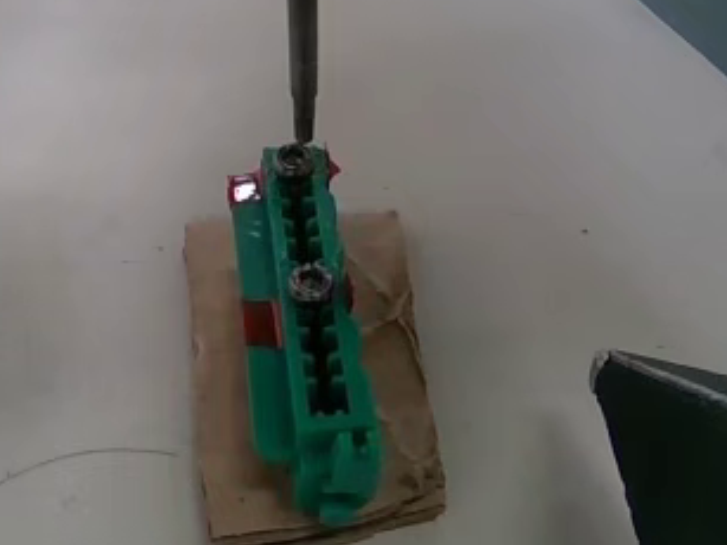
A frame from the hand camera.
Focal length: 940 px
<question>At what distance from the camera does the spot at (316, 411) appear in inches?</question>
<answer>4.2</answer>
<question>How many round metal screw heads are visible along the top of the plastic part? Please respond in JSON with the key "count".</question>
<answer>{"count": 2}</answer>
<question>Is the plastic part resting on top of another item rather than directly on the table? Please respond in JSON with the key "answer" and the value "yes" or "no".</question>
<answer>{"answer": "yes"}</answer>
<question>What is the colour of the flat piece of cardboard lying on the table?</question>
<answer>The cardboard is brown.</answer>
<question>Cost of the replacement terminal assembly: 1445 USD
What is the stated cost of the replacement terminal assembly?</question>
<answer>1445 USD</answer>
